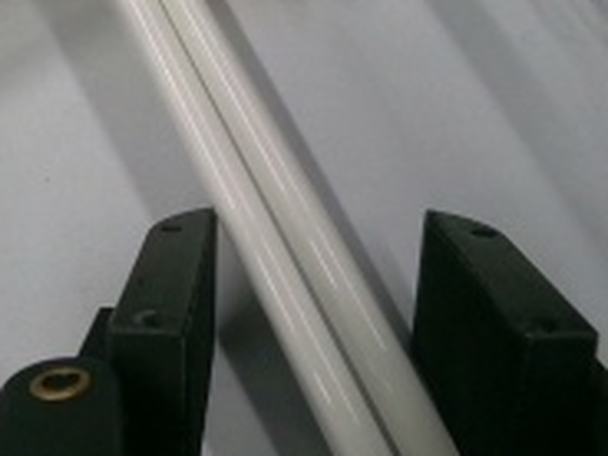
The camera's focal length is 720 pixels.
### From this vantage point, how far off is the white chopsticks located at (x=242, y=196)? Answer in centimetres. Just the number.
8.6

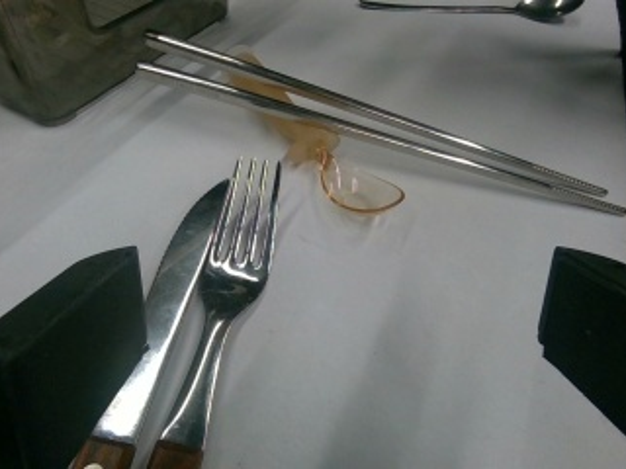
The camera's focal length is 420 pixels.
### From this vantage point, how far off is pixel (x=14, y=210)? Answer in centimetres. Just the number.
16.0

